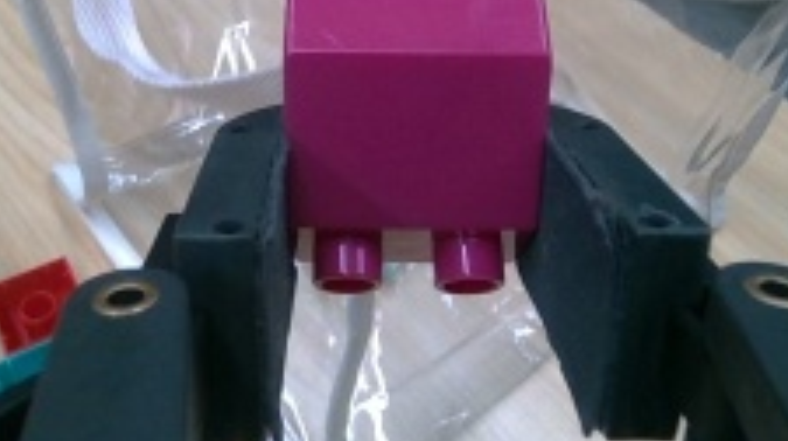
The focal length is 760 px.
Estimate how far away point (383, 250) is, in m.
0.107
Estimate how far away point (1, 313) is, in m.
0.277
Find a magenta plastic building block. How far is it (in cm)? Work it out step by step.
Location: (415, 43)
Opposite edges: (283, 125), (543, 130)
Size in the image = √((543 − 283)² + (130 − 125)²) = 260 px
True size ≈ 3.2 cm
Distance = focal length × true size ÷ size in the image = 760 × 3.2 ÷ 260 = 9.4 cm
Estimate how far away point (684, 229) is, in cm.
7.1
